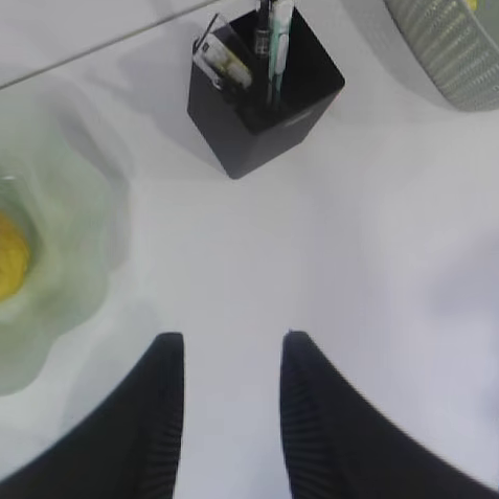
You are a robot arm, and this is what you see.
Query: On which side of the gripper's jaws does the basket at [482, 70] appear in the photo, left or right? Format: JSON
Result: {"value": "right"}
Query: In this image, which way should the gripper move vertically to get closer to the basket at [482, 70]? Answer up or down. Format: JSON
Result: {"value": "up"}
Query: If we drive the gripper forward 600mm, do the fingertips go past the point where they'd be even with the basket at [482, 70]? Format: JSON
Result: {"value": true}
